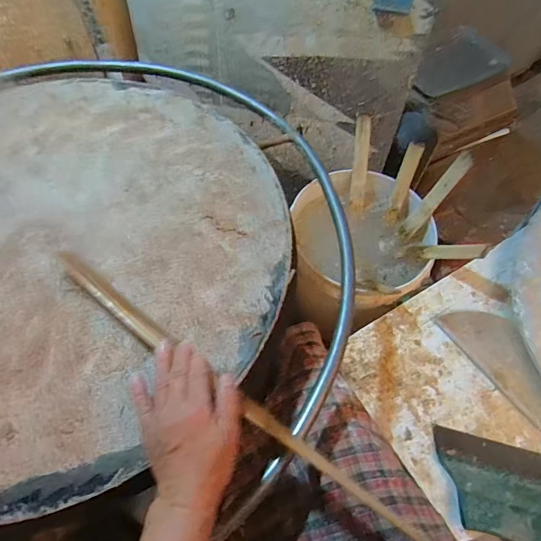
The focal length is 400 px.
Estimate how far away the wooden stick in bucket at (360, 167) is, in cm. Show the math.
Edges: (364, 114), (356, 209)
True size ≈ 19.5 cm
Size in pixels = √((364 − 356)² + (209 − 114)²) = 95 px
Depth = focal length × true size ÷ size in pixels = 400 × 19.5 ÷ 95 = 82.1 cm
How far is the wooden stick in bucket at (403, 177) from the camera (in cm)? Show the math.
Edges: (415, 143), (393, 221)
True size ≈ 16.4 cm
Size in pixels = √((415 − 393)² + (221 − 143)²) = 81 px
Depth = focal length × true size ÷ size in pixels = 400 × 16.4 ÷ 81 = 81.0 cm
